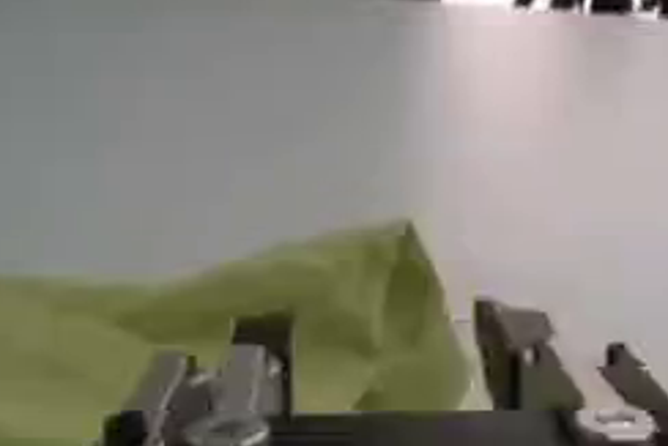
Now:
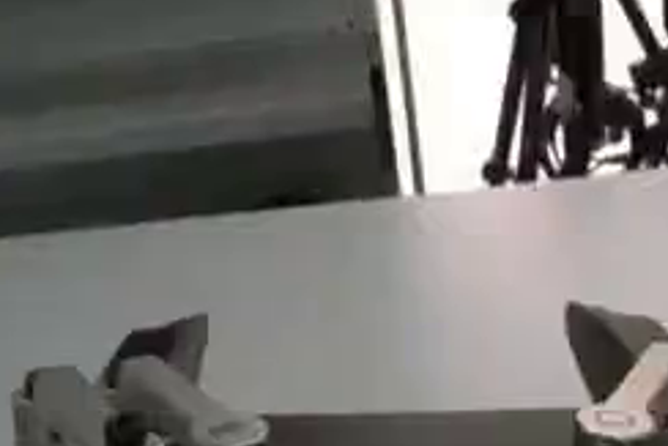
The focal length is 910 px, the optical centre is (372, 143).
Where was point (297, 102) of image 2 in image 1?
out of view
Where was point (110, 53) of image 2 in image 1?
out of view
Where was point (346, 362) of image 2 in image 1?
[411, 139]
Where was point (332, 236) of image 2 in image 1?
[393, 28]
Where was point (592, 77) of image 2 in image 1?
out of view
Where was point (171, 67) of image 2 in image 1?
out of view
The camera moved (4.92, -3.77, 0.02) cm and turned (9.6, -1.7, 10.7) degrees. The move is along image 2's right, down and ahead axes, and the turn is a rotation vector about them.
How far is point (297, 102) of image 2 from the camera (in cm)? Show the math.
Same point in image 1: out of view, so can't triangulate
Depth: about 110.7 cm
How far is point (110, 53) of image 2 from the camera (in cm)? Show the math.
Same point in image 1: out of view, so can't triangulate
Depth: about 145.2 cm
